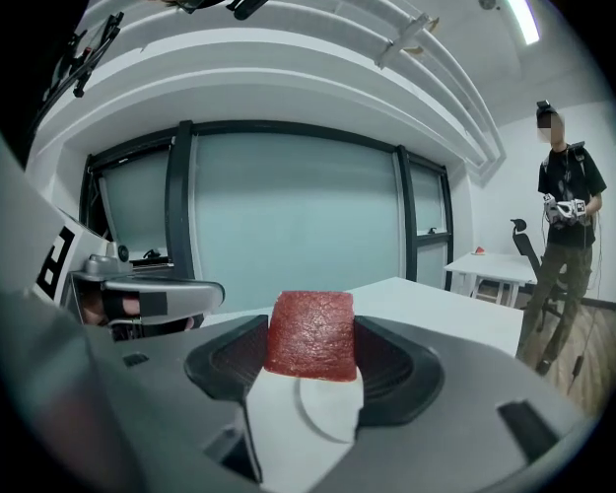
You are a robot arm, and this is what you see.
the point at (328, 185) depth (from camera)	96.9cm
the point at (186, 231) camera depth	67.2cm
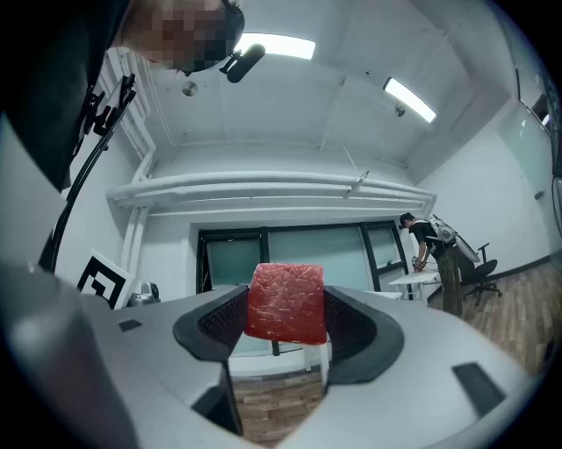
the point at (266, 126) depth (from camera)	178.5cm
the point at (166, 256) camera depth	122.8cm
